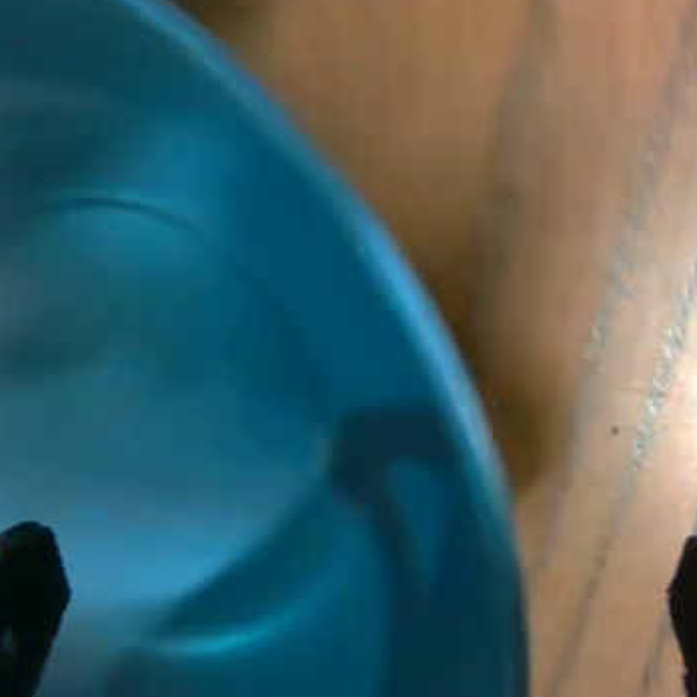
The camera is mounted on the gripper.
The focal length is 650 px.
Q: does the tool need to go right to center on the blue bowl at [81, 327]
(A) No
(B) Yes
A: A
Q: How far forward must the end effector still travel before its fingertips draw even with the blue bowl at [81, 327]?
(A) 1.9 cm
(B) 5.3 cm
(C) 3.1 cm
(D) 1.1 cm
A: B
